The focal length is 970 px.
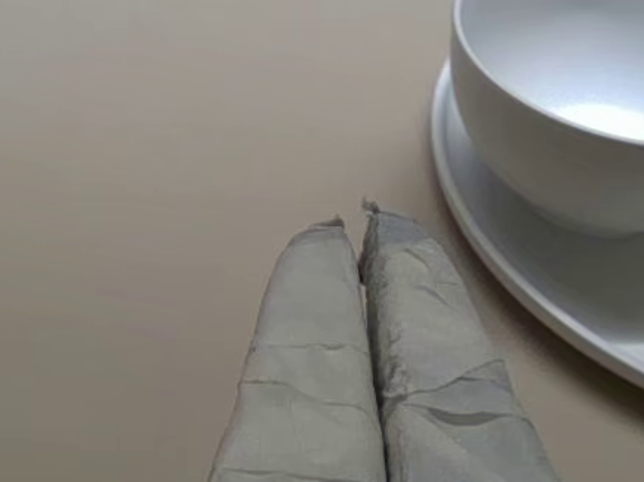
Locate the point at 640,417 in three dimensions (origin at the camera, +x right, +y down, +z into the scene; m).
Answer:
(0.092, 0.052, 0.285)

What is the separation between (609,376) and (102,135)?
0.199 meters

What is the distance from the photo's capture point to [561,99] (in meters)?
0.347

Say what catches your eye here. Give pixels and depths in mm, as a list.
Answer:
- white bowl [632, 79]: 349 mm

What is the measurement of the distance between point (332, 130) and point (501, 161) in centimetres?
9.2

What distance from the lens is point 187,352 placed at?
0.962ft

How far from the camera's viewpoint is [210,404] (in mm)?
281

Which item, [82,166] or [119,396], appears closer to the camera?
[119,396]

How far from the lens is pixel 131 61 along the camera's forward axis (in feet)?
1.299

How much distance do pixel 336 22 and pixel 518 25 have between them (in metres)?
0.106

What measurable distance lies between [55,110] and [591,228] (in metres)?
0.203

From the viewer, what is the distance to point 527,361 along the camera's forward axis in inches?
11.69

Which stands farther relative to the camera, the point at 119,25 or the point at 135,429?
the point at 119,25

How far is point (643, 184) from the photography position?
274 mm

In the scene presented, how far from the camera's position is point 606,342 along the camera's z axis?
284 millimetres

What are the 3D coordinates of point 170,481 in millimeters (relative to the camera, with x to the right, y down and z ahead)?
(-42, 66, 261)

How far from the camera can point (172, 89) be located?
1.261 feet
